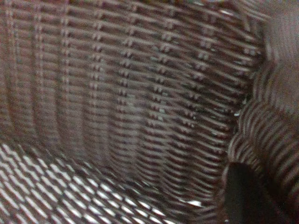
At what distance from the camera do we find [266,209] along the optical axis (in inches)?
3.55

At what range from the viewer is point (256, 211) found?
0.292 feet

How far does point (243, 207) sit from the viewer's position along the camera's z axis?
0.302 ft
